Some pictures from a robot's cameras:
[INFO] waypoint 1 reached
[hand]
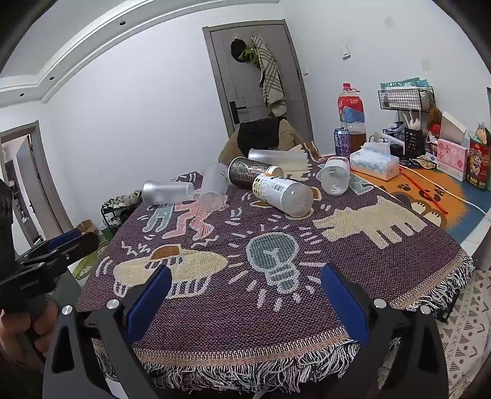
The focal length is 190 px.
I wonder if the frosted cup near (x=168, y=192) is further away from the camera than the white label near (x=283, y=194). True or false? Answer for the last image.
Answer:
true
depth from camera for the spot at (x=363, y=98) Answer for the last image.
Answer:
89.0 centimeters
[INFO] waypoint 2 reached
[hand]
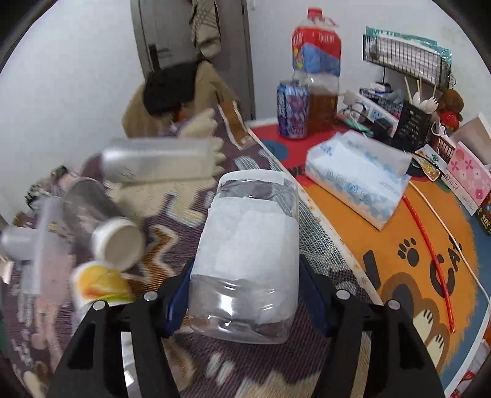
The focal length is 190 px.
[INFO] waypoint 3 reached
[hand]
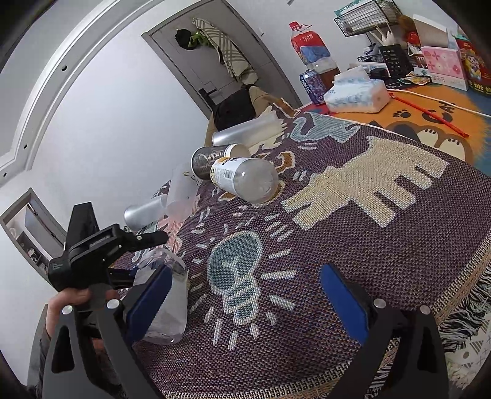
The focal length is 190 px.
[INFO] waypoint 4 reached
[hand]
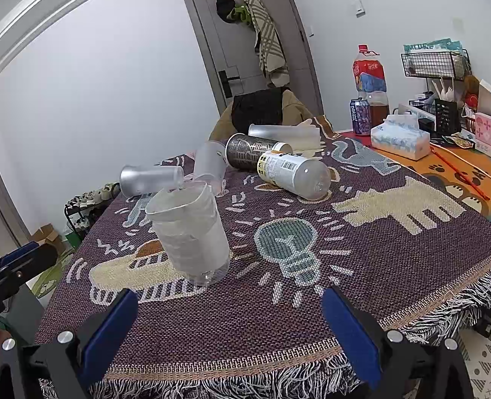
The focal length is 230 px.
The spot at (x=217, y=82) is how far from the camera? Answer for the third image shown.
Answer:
147.6 centimeters
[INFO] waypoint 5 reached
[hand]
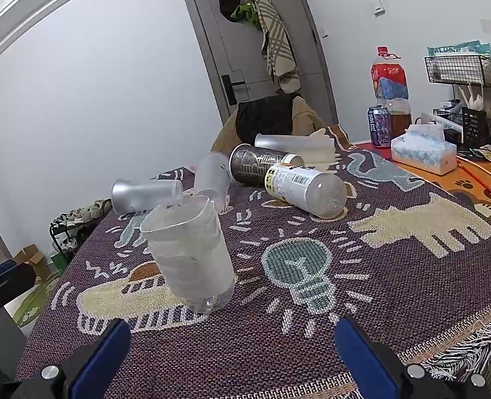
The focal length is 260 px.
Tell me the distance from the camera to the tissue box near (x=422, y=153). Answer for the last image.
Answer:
44.2 centimeters
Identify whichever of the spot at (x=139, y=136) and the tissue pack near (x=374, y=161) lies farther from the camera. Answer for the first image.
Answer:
the spot at (x=139, y=136)
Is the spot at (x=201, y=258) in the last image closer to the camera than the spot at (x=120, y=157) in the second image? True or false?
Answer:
true
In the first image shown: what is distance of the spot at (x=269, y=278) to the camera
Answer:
23.6 centimeters
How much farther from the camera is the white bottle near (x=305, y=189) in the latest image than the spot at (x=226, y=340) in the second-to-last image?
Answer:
16.9 centimeters
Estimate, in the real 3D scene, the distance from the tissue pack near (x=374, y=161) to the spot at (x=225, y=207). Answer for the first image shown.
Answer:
42.4 centimeters
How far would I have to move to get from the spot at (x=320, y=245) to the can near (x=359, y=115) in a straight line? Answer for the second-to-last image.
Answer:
53.4 centimeters
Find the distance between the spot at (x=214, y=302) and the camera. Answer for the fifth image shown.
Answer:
23.4 centimeters
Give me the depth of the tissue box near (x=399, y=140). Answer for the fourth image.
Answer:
44.2 centimeters
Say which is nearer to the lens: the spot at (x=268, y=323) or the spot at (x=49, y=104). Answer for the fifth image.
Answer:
the spot at (x=268, y=323)
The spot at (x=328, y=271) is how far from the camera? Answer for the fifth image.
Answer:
25.6 centimeters
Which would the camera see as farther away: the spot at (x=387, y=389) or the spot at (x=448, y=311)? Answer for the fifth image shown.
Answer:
the spot at (x=448, y=311)
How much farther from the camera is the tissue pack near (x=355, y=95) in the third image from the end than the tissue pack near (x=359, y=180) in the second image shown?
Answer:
9.0 centimeters
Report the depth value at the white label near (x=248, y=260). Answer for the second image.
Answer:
8.9 centimeters
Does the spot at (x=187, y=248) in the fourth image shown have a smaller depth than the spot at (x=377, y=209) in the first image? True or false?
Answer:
true
